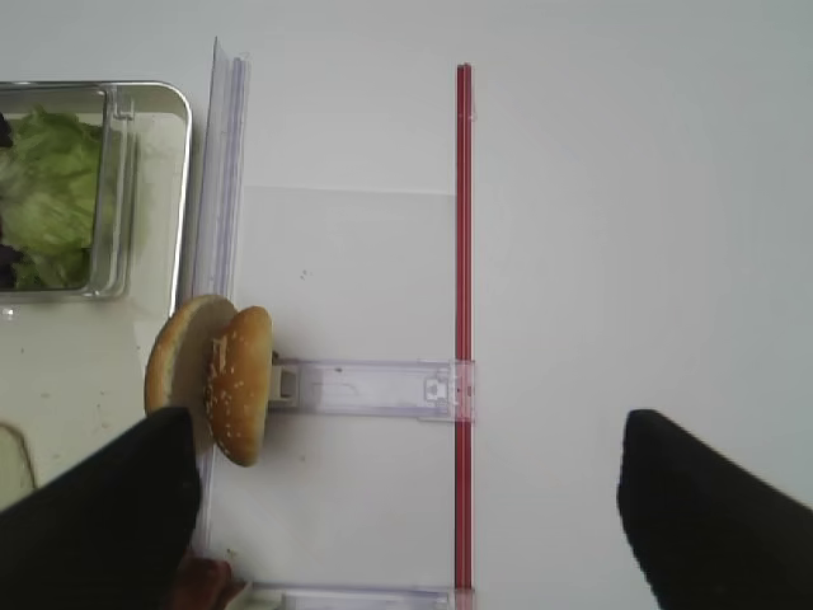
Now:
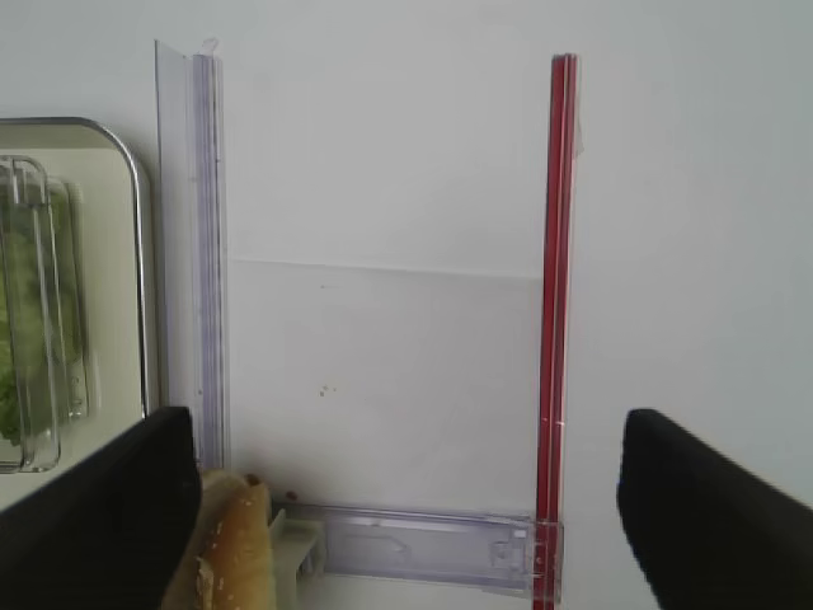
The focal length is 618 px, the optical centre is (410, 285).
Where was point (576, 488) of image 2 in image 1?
[482, 337]
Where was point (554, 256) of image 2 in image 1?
[462, 180]
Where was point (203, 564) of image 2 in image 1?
[219, 340]
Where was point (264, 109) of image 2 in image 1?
[276, 93]
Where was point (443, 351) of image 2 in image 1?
[390, 243]
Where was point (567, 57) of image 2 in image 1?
[465, 66]
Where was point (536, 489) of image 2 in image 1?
[454, 339]
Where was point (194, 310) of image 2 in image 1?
[215, 219]
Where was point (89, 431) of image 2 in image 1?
[121, 309]
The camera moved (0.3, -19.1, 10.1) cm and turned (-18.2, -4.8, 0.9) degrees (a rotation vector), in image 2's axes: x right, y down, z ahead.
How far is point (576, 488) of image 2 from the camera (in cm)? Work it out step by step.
Match in image 1: (482, 337)
Lens distortion: small
With the camera's turn undone = (482, 337) rotated by (18.2, 4.8, -0.9) degrees = (537, 135)
Shift in y = 135 - 488 = -353 px
Pixels from centre = 135 - 285 = -150 px
Depth = (focal length * move down - pixels from centre * move ahead) / shift = (618 * (-19.1) - (-150) * 10.1) / (-353) = (-11803.8 - (-1515)) / (-353) = -10288.8 / (-353) = 29.1 cm
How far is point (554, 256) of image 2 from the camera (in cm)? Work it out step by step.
Match in image 1: (462, 180)
Lens distortion: small
With the camera's turn undone = (462, 180) rotated by (18.2, 4.8, -0.9) degrees = (521, -46)
Shift in y = -46 - 256 = -302 px
Pixels from centre = -46 - 285 = -331 px
Depth = (focal length * move down - pixels from centre * move ahead) / shift = (618 * (-19.1) - (-331) * 10.1) / (-302) = (-11803.8 - (-3343.1)) / (-302) = -8460.7 / (-302) = 28.0 cm
